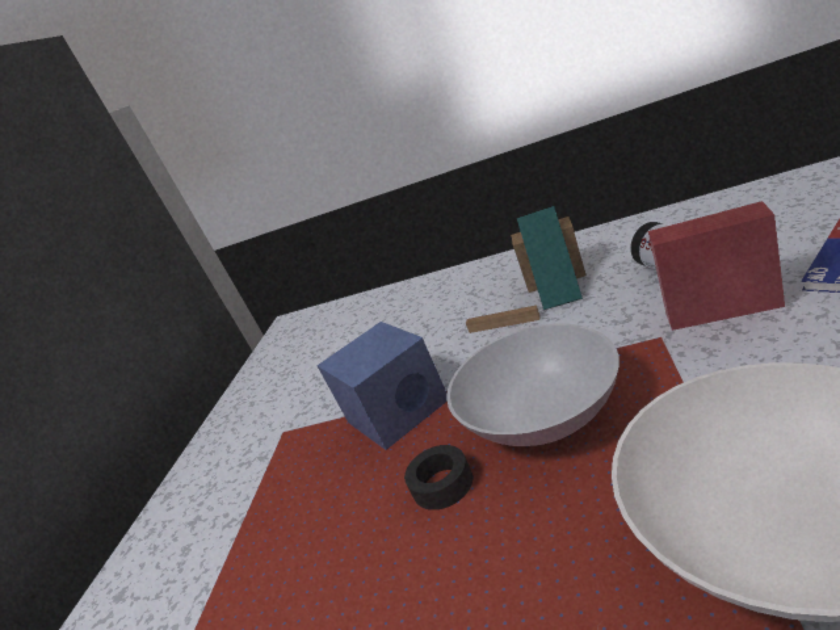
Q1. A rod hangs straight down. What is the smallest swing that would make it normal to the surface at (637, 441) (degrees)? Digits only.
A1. 65

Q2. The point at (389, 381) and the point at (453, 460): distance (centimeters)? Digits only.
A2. 10.0

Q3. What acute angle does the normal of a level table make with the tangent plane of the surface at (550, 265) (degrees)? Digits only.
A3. 38

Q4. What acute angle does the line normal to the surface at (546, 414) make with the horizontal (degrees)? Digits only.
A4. 90

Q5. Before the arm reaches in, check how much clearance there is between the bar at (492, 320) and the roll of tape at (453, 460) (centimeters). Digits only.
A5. 20.4

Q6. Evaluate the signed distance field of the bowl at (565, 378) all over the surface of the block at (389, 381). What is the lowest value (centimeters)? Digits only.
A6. 3.1

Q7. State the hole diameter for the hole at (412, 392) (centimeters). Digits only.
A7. 3.7

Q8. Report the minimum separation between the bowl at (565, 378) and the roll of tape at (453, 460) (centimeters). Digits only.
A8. 1.8

